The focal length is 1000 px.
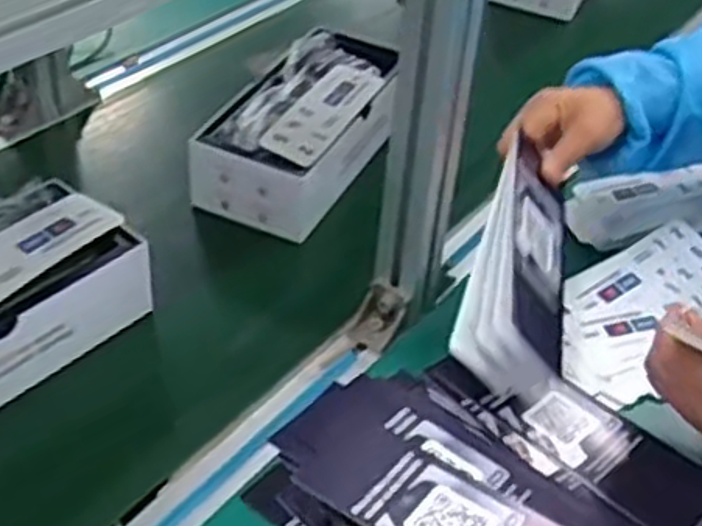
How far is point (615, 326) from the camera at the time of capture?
2.790 feet

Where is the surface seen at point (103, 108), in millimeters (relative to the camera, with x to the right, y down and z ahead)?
(-264, -166, 1079)

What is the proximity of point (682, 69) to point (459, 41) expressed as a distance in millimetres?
280

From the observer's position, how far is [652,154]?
0.857m

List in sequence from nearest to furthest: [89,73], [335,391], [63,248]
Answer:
[335,391]
[63,248]
[89,73]

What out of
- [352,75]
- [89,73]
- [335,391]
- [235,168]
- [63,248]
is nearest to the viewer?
[335,391]

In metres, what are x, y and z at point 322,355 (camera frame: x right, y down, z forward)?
(-0.022, 0.075, 0.824)

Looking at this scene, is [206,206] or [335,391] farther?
[206,206]

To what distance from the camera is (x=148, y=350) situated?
825 mm

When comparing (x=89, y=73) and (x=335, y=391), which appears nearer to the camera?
(x=335, y=391)

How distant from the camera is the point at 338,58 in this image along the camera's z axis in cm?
101.6

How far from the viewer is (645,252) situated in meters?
0.911

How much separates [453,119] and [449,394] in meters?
0.200

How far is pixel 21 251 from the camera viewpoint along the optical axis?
0.761 meters

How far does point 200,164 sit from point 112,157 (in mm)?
142

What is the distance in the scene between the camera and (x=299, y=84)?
97.8 centimetres

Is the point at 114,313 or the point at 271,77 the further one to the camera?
the point at 271,77

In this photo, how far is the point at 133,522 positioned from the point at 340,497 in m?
0.162

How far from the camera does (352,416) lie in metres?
0.657

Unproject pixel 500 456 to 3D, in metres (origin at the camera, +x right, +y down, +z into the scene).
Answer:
(0.095, 0.123, 0.641)

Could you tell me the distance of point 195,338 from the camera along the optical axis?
83.7 centimetres

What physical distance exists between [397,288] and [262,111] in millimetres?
231

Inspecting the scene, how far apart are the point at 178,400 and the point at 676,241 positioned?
0.477 m
